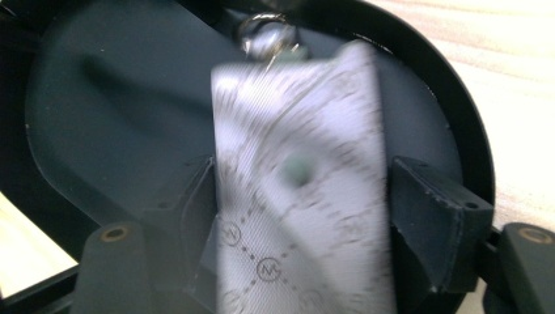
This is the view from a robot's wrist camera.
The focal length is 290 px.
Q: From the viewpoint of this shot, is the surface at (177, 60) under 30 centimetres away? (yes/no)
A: yes
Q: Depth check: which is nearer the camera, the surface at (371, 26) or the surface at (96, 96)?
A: the surface at (371, 26)
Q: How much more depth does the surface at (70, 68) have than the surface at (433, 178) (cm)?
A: 11.8 centimetres
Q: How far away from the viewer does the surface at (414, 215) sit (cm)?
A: 8.0 centimetres
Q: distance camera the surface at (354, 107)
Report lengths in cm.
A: 9.3 centimetres
